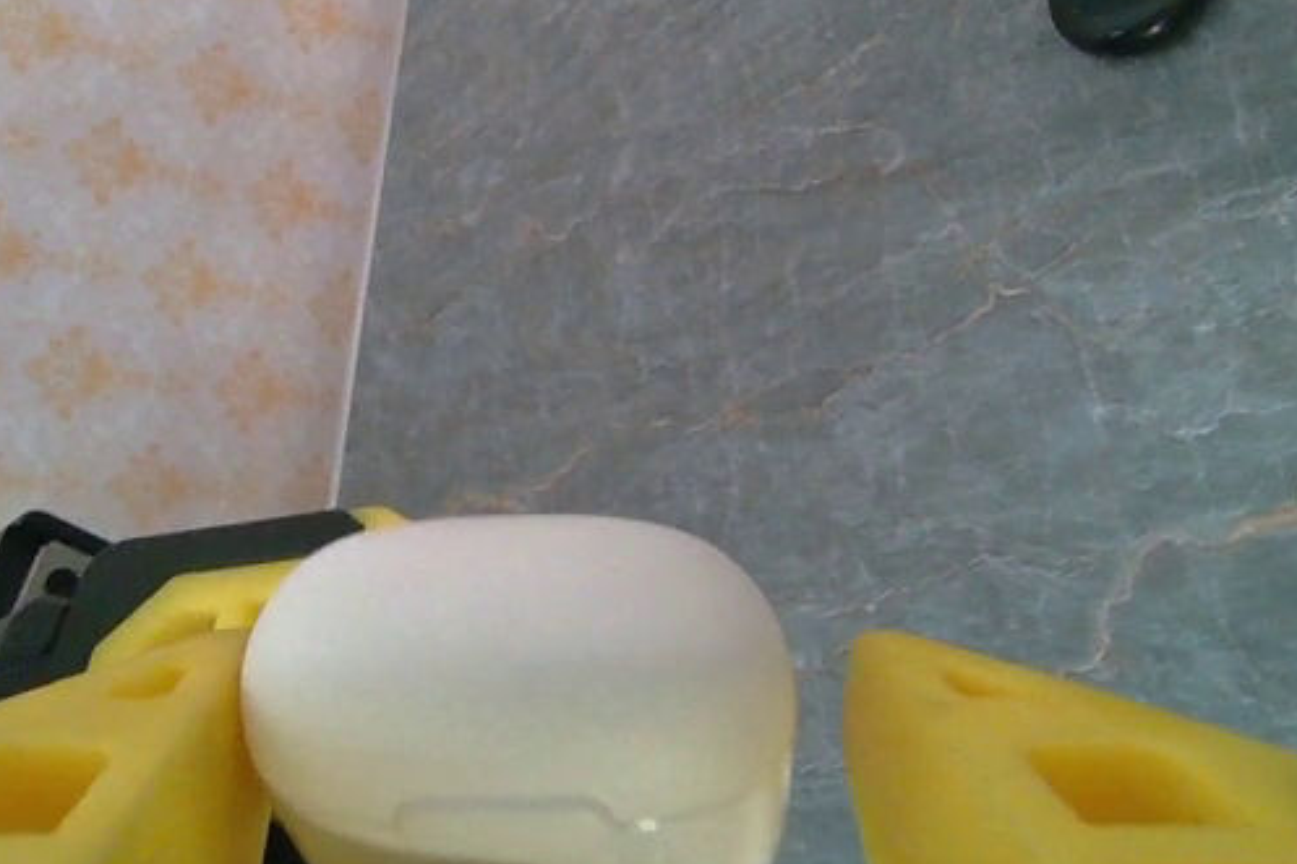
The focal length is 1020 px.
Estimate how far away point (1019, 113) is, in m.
0.356
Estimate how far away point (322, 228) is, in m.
0.771
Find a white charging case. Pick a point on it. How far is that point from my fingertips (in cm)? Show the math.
Where the fingertips would meet: at (565, 680), depth ≈ 9.3 cm
White charging case: at (507, 708), depth ≈ 7.4 cm
Forward = object depth − fingertip depth = 7.4 − 9.3 = -1.9 cm
Right of the fingertips ≈ -0.4 cm
Down from the fingertips ≈ -0.5 cm
Straight-line distance = √(forward² + right² + down²) = √((-1.9)² + (-0.4)² + (-0.5)²) = 2.0 cm
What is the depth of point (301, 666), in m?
0.077
